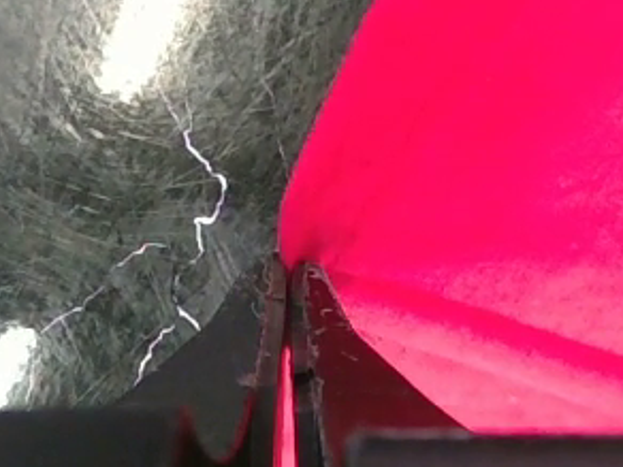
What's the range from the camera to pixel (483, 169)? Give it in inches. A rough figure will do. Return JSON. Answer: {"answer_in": 6}
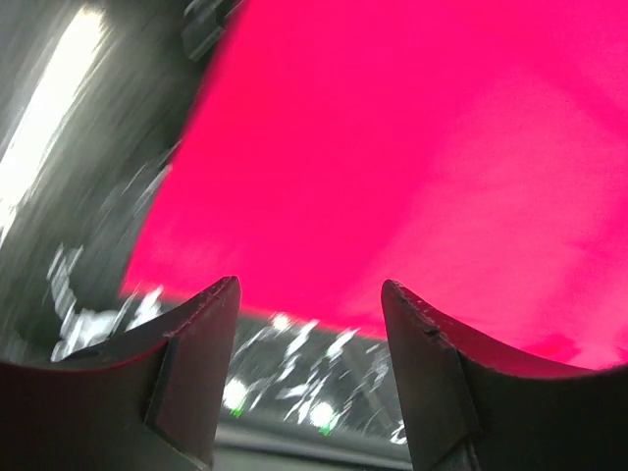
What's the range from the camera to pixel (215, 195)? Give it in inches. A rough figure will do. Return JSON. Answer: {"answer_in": 8}
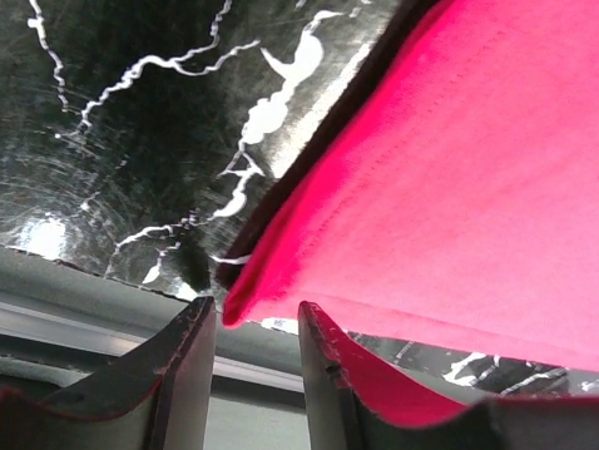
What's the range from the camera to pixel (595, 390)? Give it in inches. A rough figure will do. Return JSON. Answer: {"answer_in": 12}
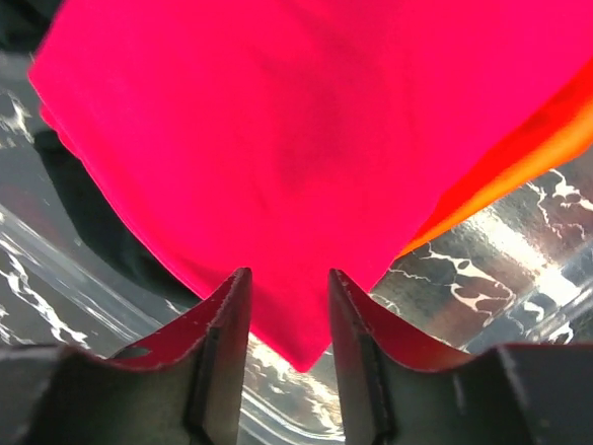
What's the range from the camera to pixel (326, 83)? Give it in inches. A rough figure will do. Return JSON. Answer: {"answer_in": 7}
